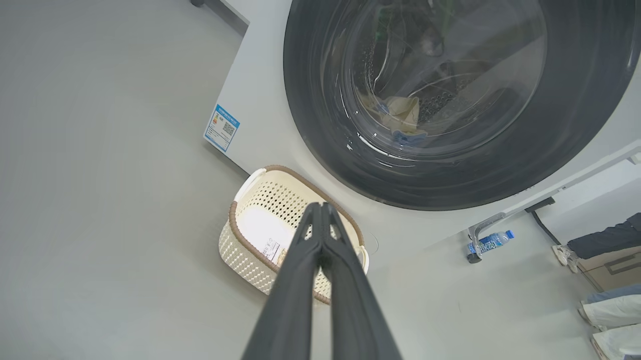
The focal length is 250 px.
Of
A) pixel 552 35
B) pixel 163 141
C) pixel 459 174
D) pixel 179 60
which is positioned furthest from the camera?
pixel 179 60

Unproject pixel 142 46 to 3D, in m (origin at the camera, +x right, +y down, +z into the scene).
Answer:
(-0.536, -0.386, 0.709)

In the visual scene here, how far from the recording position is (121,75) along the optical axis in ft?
1.99

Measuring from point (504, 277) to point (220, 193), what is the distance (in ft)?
4.91

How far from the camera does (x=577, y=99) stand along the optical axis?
12.35 inches

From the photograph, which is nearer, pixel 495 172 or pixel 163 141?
pixel 495 172

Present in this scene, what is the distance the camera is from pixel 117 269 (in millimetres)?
384

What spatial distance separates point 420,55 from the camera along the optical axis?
0.42 metres

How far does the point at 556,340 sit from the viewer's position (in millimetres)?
1210

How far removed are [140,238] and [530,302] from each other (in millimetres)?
1800

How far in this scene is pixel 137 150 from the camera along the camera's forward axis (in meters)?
0.52

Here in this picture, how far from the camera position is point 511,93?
37.1cm

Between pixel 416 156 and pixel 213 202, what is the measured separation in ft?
1.47

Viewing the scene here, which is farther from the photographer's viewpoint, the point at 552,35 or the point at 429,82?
the point at 429,82

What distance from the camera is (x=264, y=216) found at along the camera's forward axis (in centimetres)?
60.3

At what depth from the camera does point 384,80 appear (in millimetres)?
457

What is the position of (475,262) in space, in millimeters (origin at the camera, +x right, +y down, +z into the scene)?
(736, 420, 1143)

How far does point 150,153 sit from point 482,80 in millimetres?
665

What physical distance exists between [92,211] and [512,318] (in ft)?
5.07

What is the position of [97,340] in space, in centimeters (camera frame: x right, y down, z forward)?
(-31.3, 23.4, 32.1)

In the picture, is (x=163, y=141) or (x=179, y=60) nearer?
(x=163, y=141)

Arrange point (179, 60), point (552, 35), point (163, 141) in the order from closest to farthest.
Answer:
point (552, 35) → point (163, 141) → point (179, 60)

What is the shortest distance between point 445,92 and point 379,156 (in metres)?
0.16
